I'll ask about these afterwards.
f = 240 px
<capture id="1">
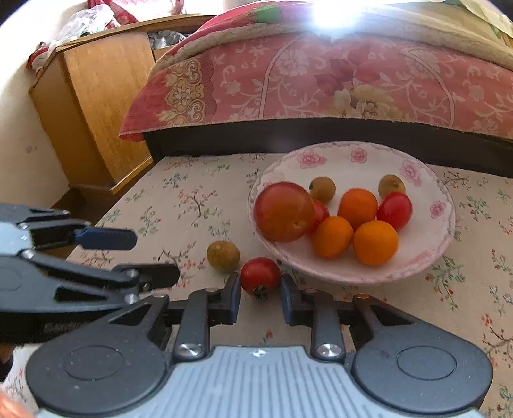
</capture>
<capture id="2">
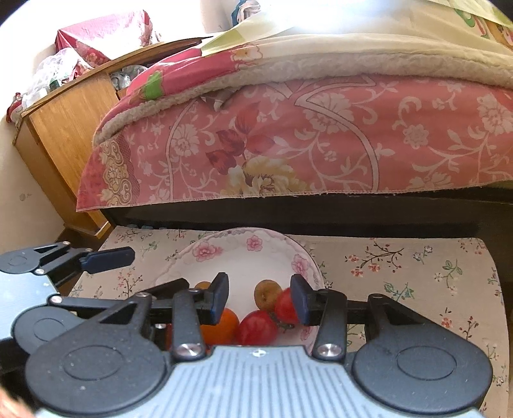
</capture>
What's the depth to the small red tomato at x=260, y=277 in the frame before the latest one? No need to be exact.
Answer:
0.14 m
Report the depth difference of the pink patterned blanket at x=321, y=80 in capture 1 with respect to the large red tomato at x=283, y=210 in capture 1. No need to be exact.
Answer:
0.09 m
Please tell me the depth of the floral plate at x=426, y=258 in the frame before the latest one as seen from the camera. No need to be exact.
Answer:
0.13 m
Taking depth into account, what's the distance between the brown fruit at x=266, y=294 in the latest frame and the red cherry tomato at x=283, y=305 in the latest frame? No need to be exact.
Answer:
0.02 m
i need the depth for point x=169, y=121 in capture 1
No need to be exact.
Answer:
0.33 m
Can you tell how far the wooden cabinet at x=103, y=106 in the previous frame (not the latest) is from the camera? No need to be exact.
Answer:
0.56 m
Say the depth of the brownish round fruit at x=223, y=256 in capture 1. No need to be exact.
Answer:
0.18 m
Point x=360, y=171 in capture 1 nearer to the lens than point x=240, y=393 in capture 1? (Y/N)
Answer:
N
